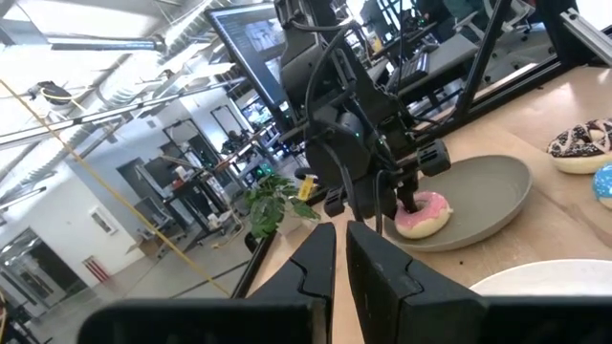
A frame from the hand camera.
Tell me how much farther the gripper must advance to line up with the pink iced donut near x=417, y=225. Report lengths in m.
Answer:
0.259 metres
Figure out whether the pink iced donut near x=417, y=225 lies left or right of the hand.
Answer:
right
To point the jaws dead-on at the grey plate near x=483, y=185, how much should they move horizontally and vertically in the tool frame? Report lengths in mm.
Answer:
right 230 millimetres, then down 103 millimetres
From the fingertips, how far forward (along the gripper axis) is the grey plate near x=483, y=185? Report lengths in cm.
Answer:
29.8 centimetres
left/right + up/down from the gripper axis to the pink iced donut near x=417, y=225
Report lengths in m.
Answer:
right 0.130 metres, then down 0.143 metres
